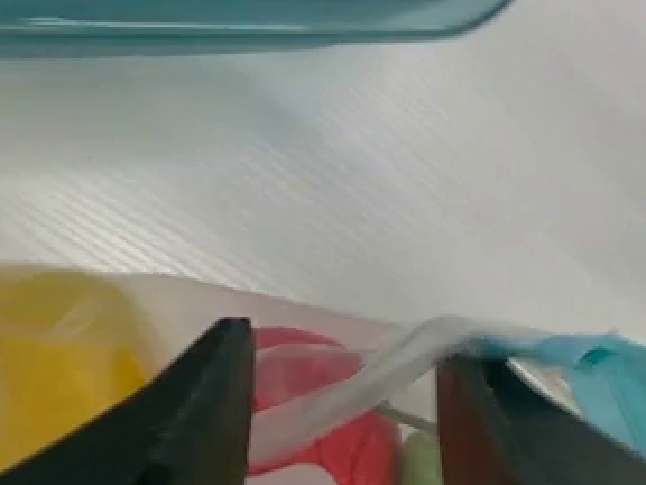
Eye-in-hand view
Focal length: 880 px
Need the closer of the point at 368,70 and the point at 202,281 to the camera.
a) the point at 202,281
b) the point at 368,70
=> a) the point at 202,281
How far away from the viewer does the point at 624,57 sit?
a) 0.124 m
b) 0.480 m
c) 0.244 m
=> b) 0.480 m
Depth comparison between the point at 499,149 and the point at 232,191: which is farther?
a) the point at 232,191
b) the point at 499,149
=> b) the point at 499,149
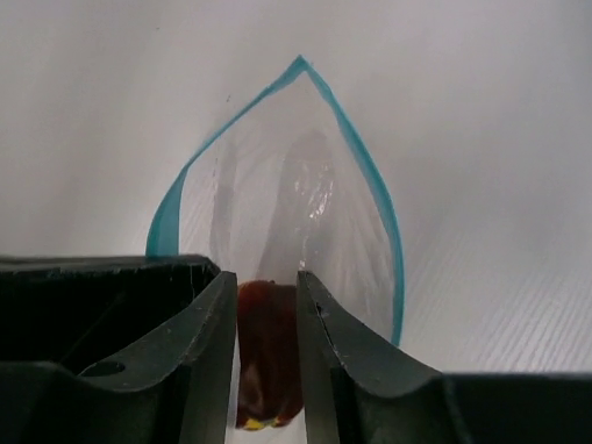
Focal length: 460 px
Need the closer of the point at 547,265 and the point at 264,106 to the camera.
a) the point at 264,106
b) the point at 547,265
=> b) the point at 547,265
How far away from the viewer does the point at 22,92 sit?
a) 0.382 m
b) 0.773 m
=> a) 0.382 m
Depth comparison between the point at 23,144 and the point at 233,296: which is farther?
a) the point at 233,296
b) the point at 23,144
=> b) the point at 23,144
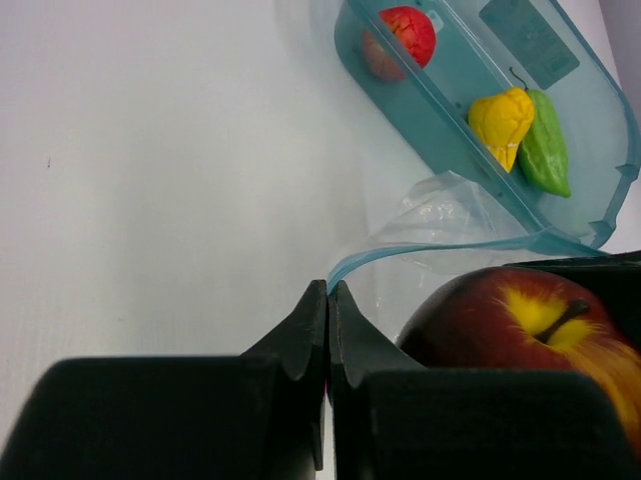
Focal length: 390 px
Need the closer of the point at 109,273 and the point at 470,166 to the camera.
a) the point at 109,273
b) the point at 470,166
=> a) the point at 109,273
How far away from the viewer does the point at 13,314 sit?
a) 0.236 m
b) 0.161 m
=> a) 0.236 m
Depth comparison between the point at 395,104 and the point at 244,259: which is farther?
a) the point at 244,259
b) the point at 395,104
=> b) the point at 395,104
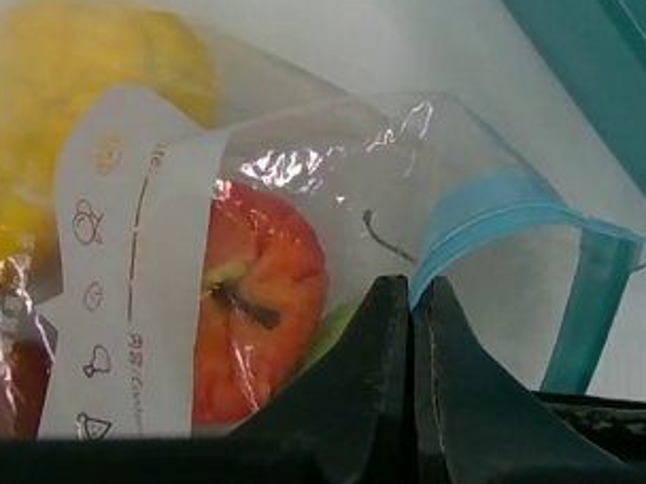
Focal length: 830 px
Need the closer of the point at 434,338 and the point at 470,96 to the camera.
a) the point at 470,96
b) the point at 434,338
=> b) the point at 434,338
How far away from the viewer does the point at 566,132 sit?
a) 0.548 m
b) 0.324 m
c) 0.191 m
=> b) 0.324 m
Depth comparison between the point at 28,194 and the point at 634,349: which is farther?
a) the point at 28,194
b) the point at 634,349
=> b) the point at 634,349
